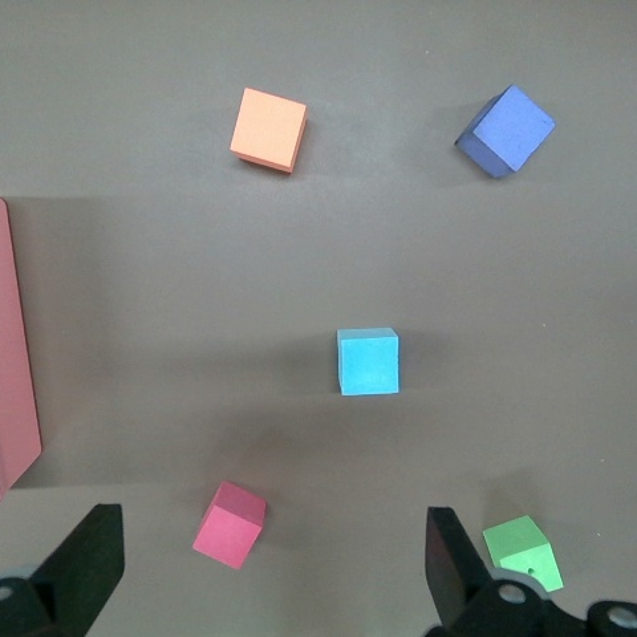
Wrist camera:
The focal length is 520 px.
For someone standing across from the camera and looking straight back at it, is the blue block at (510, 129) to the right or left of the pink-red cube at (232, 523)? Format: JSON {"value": "left"}
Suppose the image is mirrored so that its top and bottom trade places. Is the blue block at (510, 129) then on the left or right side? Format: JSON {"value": "right"}
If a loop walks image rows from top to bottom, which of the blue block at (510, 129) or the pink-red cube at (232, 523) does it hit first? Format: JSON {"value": "the blue block"}
